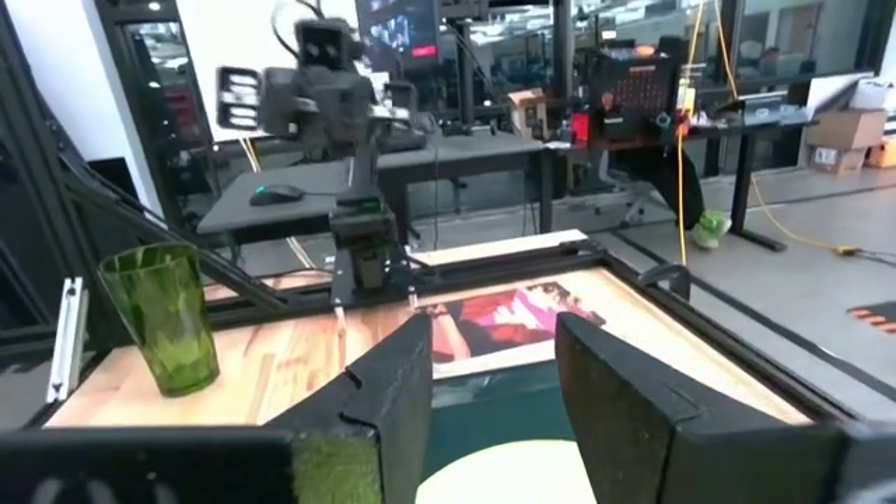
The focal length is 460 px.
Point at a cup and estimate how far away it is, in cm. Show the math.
Pixel: (165, 315)
Endpoints: (142, 245), (188, 393)
Size in pixels = sqrt((188 - 142)^2 + (393 - 245)^2) = 155 px
Real size: about 17.0 cm
Depth = focal length * real size / size in pixels = 460 * 17.0 / 155 = 50.5 cm
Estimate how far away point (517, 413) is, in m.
0.432
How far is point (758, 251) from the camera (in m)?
2.667
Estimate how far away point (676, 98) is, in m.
2.268
